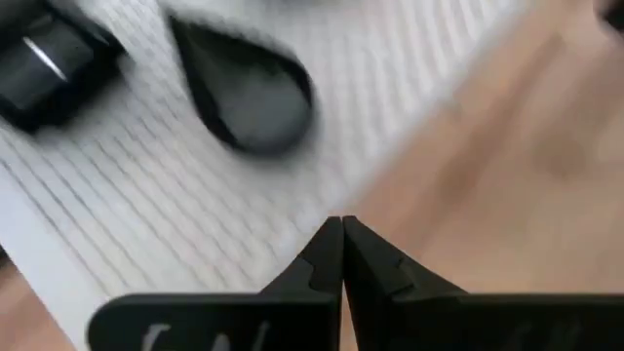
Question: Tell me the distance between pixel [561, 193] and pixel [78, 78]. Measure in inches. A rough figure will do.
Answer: 15 inches

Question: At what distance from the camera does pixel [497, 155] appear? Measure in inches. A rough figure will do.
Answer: 12 inches

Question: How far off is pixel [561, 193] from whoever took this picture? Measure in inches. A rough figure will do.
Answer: 12 inches

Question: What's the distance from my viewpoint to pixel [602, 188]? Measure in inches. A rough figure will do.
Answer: 12 inches

